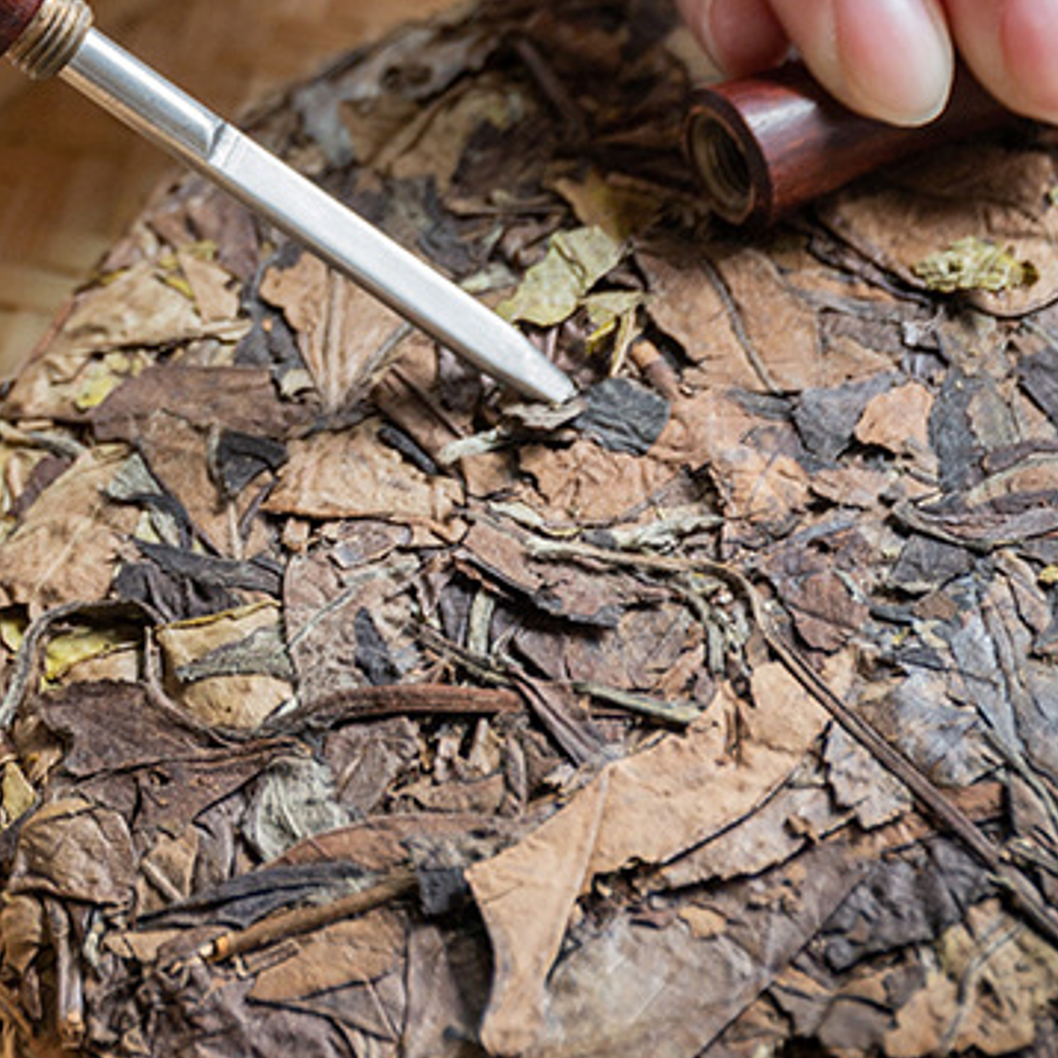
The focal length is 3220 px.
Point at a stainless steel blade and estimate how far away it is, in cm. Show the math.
Location: (314, 220)
Opposite edges: (78, 48), (568, 397)
Size in the image = √((568 - 78)² + (397 - 48)²) = 602 px
True size ≈ 5.9 cm
Depth = focal length × true size / size in the image = 3220 × 5.9 / 602 = 31.6 cm
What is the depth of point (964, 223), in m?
0.33
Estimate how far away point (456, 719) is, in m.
0.30
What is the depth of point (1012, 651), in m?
0.30
